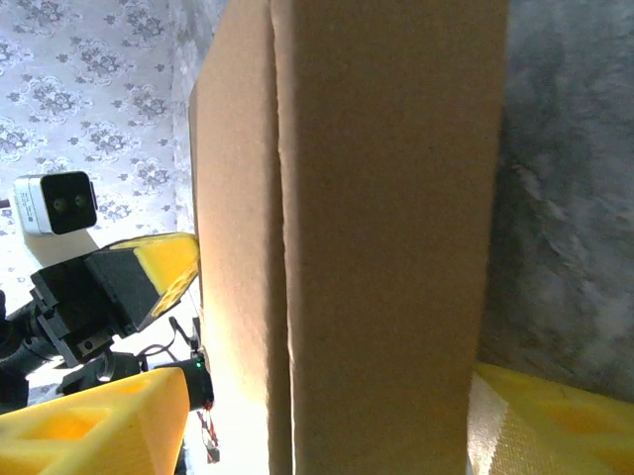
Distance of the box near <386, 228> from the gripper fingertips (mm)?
50mm

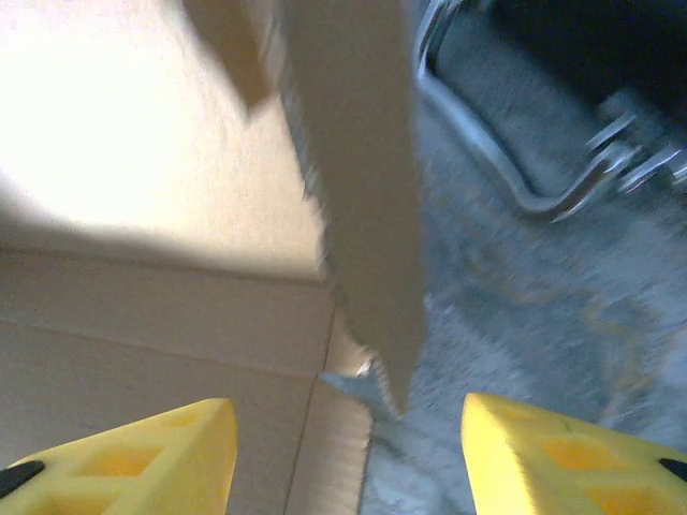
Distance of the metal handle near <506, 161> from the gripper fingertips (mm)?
110mm

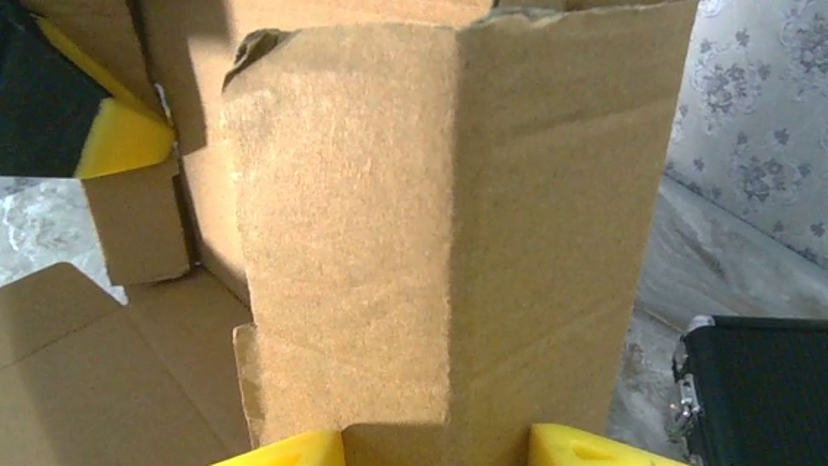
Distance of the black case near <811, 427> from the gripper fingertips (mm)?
315mm

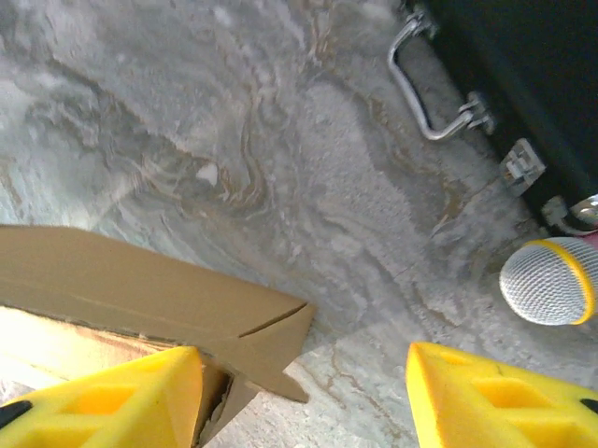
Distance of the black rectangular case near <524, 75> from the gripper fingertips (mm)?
227mm

